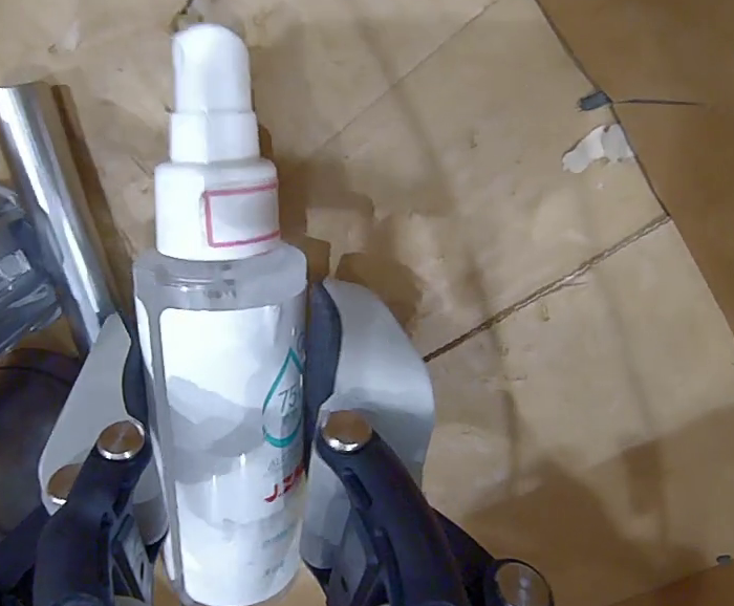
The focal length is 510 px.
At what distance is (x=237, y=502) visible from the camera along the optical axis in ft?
0.340

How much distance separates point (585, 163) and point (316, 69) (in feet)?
0.216

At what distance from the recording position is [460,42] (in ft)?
0.372

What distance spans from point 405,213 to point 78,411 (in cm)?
8.5

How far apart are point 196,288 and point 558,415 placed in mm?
110

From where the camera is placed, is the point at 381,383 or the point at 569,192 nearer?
the point at 381,383

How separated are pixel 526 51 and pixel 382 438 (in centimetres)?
8.8

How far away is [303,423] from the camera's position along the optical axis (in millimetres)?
111

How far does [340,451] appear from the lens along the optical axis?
82mm

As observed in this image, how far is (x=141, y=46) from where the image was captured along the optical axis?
4.27 inches

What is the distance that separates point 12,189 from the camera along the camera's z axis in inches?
4.68

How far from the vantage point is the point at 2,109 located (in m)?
0.101

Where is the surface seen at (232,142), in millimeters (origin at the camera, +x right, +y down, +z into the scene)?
(-26, -30, 93)

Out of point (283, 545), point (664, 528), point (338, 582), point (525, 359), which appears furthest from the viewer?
point (664, 528)

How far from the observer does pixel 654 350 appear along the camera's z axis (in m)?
0.143

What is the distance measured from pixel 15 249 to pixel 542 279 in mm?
131

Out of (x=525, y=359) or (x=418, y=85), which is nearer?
(x=418, y=85)

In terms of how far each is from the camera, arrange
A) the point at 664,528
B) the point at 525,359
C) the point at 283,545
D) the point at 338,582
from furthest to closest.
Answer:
the point at 664,528
the point at 525,359
the point at 283,545
the point at 338,582

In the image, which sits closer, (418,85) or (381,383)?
(381,383)

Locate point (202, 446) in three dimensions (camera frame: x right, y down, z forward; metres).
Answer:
(-0.034, 0.030, 0.099)

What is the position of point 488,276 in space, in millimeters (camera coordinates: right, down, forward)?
(29, -6, 134)

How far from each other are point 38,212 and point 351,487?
9.6 cm

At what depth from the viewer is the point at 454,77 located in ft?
0.381
